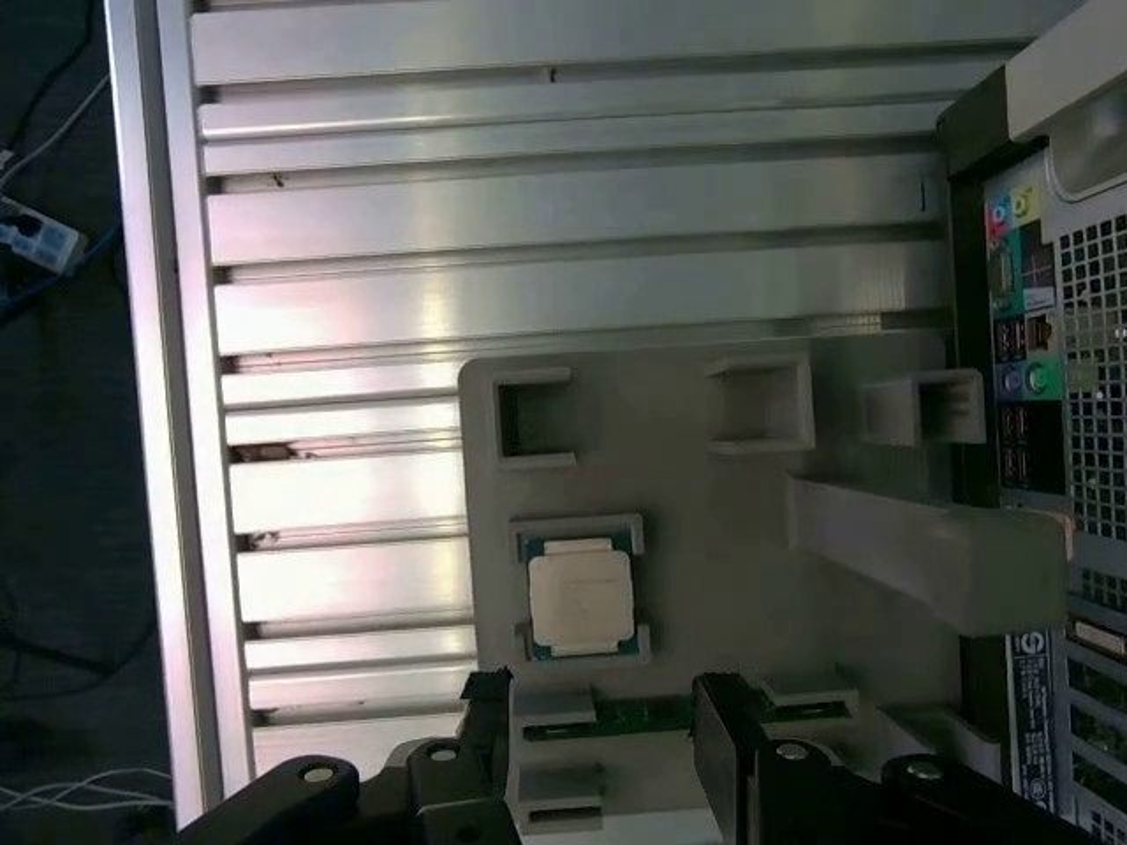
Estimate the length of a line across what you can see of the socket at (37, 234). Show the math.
True size ≈ 7.0 cm
Edge pixels: (27, 258), (46, 216)
Size in pixels = sqrt((46 - 27)^2 + (258 - 216)^2) = 46 px
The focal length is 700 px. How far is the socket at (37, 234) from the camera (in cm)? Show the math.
Distance from the camera = focal length * true size / size in pixels = 700 * 7.0 / 46 = 106.5 cm
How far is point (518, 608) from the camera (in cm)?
30.3
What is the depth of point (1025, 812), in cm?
9.1
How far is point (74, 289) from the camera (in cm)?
107.9
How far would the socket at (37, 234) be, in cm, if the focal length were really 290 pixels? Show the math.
Distance from the camera = focal length * true size / size in pixels = 290 * 7.0 / 46 = 44.1 cm
